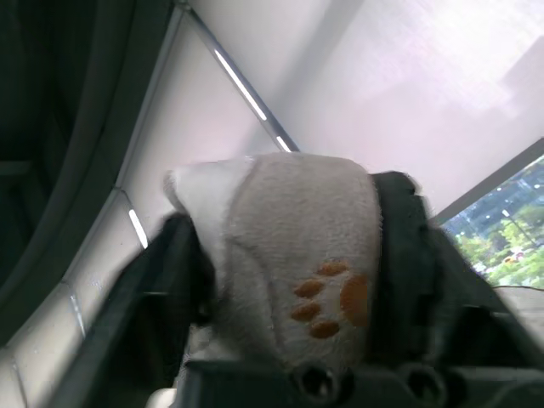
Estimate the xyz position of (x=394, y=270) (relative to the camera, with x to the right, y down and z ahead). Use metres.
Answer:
(0.025, 0.014, 0.068)

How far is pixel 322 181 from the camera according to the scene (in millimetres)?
76

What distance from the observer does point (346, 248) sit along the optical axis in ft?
0.23

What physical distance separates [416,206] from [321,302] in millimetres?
31

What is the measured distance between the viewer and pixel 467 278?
0.214ft

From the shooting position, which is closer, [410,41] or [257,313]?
[257,313]

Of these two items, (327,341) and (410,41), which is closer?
(327,341)

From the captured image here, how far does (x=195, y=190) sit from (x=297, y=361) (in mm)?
45

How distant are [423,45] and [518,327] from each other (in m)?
0.95

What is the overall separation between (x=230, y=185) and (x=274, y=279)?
0.02 metres

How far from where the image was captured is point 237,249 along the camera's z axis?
70mm

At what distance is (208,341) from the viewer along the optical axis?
79 mm

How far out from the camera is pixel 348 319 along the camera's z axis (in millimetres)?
68

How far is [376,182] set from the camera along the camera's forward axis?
82mm

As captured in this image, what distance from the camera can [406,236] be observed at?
2.80 inches

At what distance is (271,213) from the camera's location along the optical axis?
2.82 inches

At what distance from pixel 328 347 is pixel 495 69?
94.1 cm

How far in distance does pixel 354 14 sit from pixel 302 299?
101.7 cm

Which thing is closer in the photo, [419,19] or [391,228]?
[391,228]

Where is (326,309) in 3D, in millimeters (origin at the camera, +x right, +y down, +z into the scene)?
(11, 22, 68)

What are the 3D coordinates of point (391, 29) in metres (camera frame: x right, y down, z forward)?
(0.313, -0.456, 0.868)
